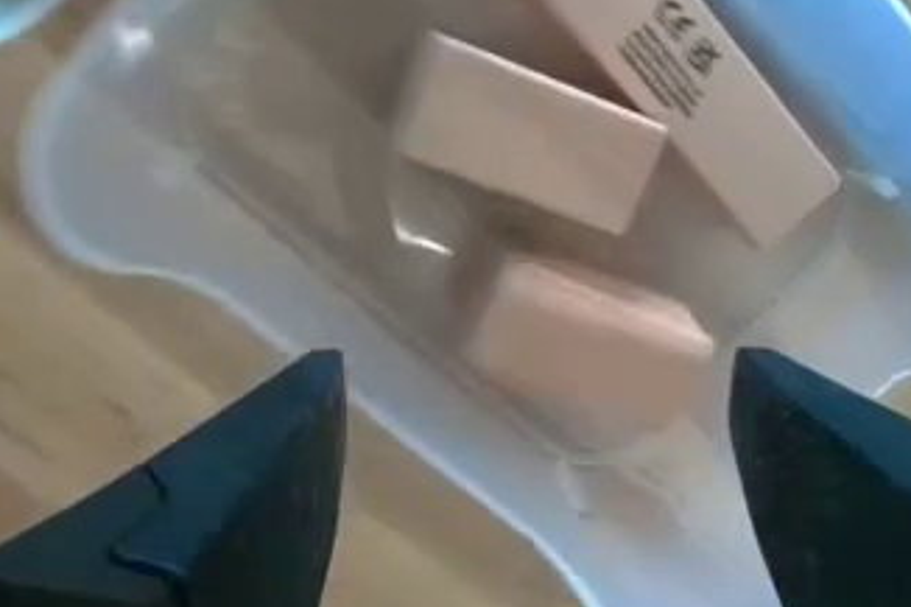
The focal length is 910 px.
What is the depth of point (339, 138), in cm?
24.7
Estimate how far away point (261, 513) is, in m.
0.073
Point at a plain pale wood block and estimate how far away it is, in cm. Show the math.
Pixel: (496, 127)
Edges: (409, 90), (646, 182)
Span in the image = sqrt((646 - 409)^2 + (182 - 90)^2) = 254 px
Actual span: about 6.3 cm
Depth = focal length * actual span / span in the image = 910 * 6.3 / 254 = 22.6 cm
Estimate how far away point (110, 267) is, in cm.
24.6
